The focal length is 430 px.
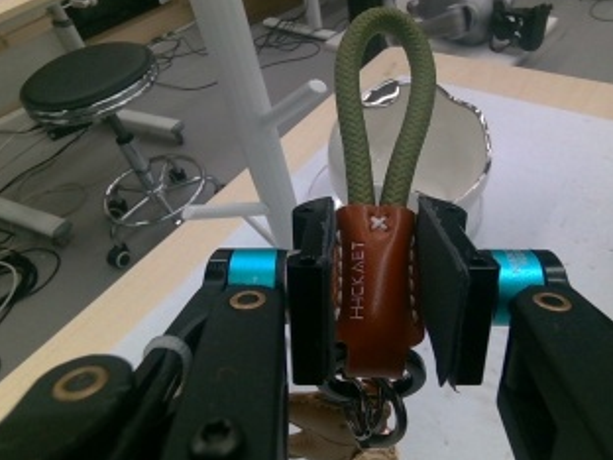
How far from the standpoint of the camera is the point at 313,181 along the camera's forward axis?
46.8cm

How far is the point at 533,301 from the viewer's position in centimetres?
7.2

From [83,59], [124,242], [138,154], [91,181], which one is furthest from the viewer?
[91,181]

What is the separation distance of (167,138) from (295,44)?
906 mm

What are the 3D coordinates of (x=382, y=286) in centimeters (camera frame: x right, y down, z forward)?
(1.7, 1.3, 9.7)

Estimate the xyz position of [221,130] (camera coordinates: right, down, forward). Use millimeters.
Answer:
(-327, -384, 1680)

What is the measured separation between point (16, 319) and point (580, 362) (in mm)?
1467

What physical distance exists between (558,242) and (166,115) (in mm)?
1749

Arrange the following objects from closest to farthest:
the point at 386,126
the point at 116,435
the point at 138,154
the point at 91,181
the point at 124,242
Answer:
the point at 116,435 < the point at 386,126 < the point at 138,154 < the point at 124,242 < the point at 91,181

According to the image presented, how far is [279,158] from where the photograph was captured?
21.1cm

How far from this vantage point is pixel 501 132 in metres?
0.465

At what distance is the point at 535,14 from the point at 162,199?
1.571 meters

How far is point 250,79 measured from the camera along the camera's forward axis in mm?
183

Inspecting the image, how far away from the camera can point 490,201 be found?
401 millimetres

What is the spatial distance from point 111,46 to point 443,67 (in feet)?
3.003

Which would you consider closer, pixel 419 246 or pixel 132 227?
pixel 419 246

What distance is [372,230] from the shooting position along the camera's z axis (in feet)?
0.326

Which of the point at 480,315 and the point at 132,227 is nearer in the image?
the point at 480,315

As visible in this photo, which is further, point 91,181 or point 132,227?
point 91,181

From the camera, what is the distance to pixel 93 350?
376 millimetres

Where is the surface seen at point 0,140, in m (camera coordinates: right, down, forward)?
(-1.306, -0.384, 1.920)

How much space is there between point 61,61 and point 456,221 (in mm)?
1276

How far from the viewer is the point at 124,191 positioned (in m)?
1.500
